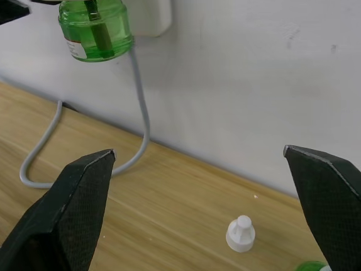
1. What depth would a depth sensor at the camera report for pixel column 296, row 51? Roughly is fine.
19 cm or so.
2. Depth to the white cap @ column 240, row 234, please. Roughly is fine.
About 23 cm from the camera.
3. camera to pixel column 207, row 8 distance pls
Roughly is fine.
That's 20 cm.
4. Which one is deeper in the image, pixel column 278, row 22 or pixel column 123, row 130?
My answer is pixel column 123, row 130.
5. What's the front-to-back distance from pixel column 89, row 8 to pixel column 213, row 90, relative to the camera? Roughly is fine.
Pixel column 213, row 90 is farther by 10 cm.
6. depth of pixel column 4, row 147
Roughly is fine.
Pixel column 4, row 147 sits about 35 cm away.
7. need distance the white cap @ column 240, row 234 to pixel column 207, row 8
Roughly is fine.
Somewhere around 20 cm.
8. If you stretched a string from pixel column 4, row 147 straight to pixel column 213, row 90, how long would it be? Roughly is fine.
Straight line: 31 cm.
